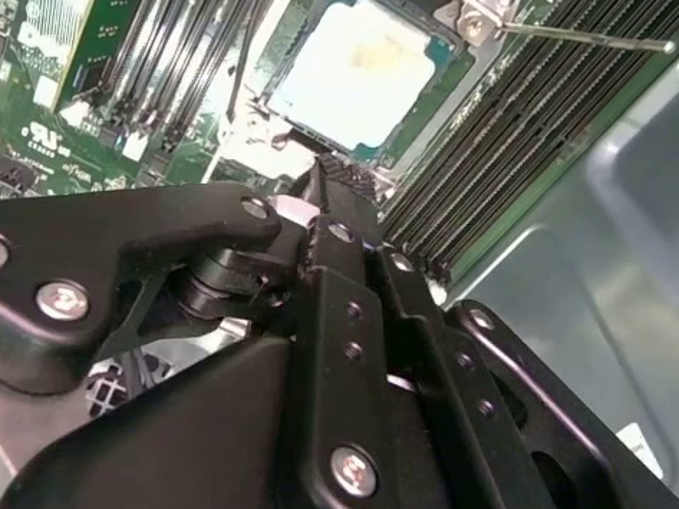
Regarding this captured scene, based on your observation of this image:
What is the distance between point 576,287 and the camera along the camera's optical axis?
19.9 cm

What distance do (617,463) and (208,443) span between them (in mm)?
70

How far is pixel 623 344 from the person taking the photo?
0.172 m

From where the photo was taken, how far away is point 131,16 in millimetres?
184

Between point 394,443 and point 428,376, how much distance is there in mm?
24

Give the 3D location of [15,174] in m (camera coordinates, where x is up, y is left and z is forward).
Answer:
(0.033, 0.134, 0.223)

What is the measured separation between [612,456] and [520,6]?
148 mm

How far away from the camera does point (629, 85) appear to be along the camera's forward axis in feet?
0.673

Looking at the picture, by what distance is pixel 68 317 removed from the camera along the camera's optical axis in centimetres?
6.5

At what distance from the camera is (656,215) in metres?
0.185

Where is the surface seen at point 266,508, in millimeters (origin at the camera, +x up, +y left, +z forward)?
(-27, 8, 62)

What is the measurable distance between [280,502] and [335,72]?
0.160 meters

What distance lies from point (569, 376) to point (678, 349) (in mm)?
35

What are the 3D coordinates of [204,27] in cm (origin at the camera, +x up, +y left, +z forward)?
(7.9, 4.7, 19.2)

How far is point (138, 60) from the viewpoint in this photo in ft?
0.646

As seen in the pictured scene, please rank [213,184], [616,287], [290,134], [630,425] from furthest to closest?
[290,134]
[616,287]
[630,425]
[213,184]

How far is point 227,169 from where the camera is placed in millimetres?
227

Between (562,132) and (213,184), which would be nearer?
(213,184)

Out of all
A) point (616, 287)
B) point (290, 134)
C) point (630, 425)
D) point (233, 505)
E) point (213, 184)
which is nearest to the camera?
point (233, 505)

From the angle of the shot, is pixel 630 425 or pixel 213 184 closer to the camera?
pixel 213 184

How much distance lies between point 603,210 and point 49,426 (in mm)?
191

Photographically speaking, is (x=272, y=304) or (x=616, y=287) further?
(x=616, y=287)

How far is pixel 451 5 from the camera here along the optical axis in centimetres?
18.7
